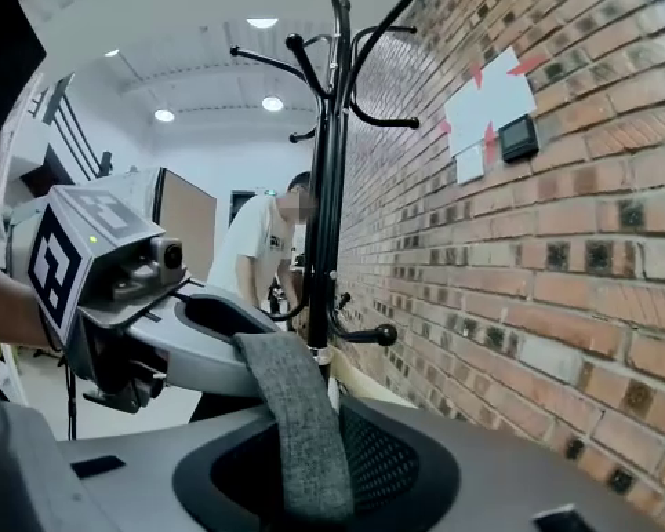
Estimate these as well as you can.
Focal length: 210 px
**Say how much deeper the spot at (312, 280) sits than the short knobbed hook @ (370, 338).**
10.1 centimeters.

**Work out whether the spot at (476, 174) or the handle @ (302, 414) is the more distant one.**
The spot at (476, 174).

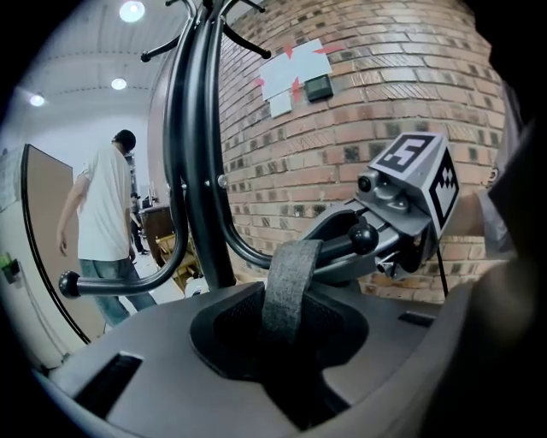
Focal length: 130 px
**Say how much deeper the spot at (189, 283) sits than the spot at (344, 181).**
53.7 centimeters.

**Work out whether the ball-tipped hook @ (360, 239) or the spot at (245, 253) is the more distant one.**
The spot at (245, 253).

